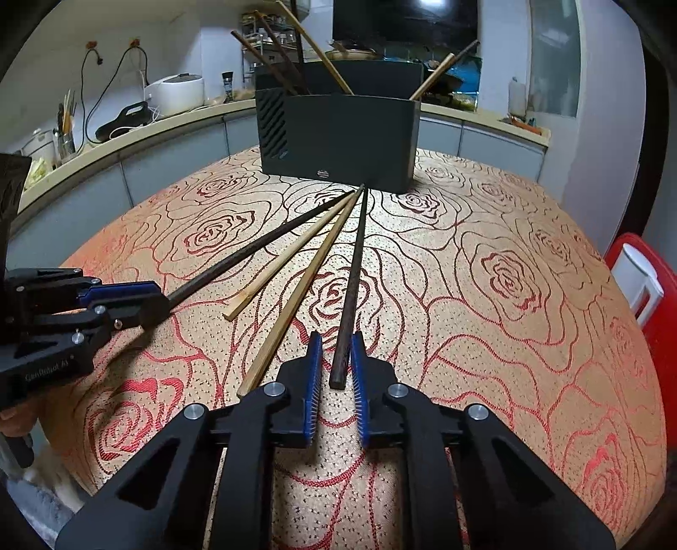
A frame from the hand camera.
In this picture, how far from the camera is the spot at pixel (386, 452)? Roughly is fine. 9cm
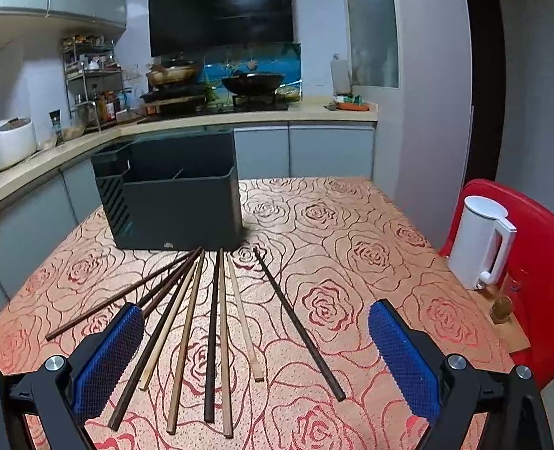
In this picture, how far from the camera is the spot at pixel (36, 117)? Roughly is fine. 89cm
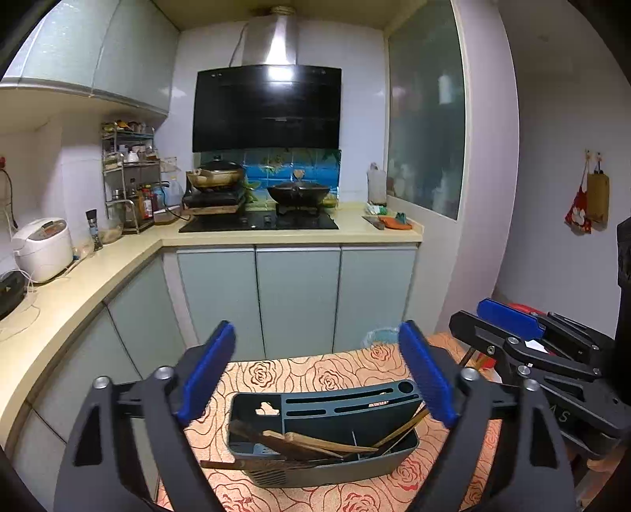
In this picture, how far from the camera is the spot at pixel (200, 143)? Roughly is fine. 116cm
